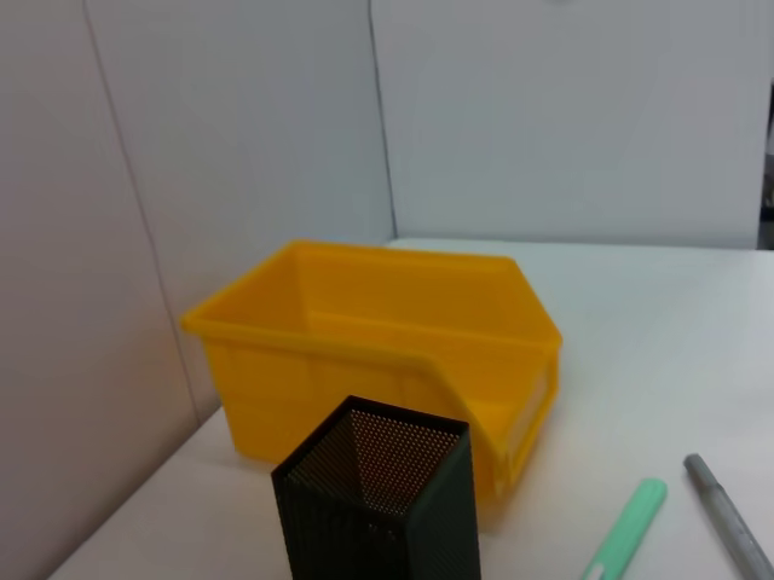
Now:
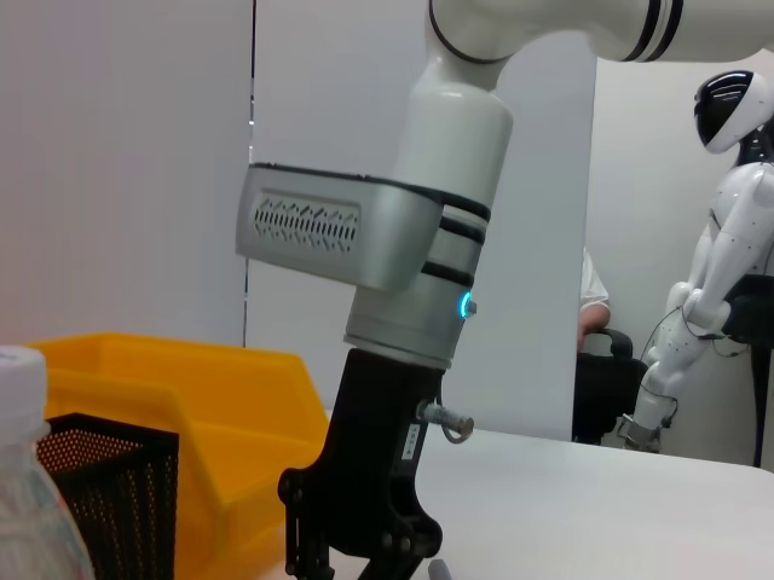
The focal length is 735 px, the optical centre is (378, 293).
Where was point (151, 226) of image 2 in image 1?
[295, 95]
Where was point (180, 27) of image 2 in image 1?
out of view
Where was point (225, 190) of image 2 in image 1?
[350, 22]
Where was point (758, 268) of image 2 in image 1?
out of view
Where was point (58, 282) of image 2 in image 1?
[232, 189]
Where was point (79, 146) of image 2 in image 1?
[217, 37]
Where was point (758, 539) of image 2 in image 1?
out of view
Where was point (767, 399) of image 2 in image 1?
out of view
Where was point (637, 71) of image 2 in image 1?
out of view
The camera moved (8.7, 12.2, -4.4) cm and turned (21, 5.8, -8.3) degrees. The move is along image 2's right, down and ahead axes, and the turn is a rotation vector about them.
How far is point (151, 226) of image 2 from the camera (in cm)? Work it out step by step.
Same point in image 1: (295, 95)
Lens distortion: small
Without the rotation = (295, 95) rotated by (-21, -5.8, 8.3) degrees = (232, 353)
Shift in y = 353 - 226 = 127 px
Pixels from centre = 353 - 293 = 60 px
Depth = (focal length · move down - pixels from centre · move ahead) / shift = (735 · 12.2 - 60 · (-4.4)) / 127 = (8967 - (-264)) / 127 = 9231 / 127 = 72.7 cm
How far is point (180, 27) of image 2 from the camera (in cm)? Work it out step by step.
Same point in image 1: out of view, so can't triangulate
Estimated depth ≈ 74.7 cm
